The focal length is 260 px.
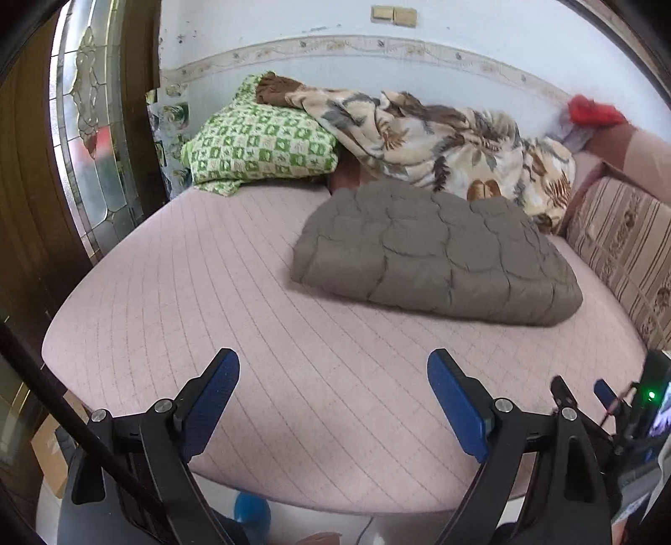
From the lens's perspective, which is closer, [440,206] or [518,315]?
[518,315]

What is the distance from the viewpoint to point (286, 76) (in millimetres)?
769

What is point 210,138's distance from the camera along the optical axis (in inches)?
26.31

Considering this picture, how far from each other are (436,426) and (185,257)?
0.523m

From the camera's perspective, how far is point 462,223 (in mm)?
399

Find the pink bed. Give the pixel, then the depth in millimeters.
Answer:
(218, 293), 390 millimeters

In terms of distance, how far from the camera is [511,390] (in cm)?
26.1

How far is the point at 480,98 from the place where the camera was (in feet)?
2.271

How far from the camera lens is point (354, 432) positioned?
9.30 inches

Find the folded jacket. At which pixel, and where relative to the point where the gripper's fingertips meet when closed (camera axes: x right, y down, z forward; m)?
(435, 255), offset (0.142, -0.070, 0.211)

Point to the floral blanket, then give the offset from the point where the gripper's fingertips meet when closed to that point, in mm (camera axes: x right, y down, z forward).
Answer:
(440,134), offset (322, -478, 515)

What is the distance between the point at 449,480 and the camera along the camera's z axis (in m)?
0.189

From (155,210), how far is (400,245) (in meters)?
1.150

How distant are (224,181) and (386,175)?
1.654ft

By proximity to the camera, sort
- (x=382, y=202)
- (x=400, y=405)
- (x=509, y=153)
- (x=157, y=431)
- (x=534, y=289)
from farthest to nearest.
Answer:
1. (x=509, y=153)
2. (x=382, y=202)
3. (x=534, y=289)
4. (x=400, y=405)
5. (x=157, y=431)

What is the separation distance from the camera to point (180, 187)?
922 millimetres

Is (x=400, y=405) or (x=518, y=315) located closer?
(x=400, y=405)

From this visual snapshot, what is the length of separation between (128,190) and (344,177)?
0.910 m

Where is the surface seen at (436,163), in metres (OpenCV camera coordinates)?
(0.294, -0.338, 0.646)

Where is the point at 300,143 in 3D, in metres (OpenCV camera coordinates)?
(-0.089, -0.363, 0.609)
